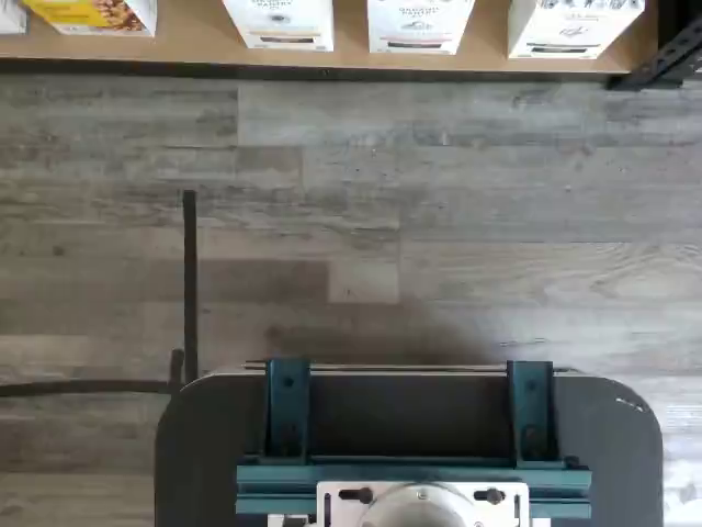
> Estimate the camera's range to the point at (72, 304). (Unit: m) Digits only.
1.005
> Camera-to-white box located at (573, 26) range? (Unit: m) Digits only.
0.785
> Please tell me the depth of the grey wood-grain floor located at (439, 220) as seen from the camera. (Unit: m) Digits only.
0.988
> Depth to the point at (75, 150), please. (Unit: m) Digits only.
1.004
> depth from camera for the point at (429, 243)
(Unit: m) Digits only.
0.988
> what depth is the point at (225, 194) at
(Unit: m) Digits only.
0.999
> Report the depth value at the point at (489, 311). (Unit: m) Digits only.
0.985
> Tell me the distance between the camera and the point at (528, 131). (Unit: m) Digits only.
0.987
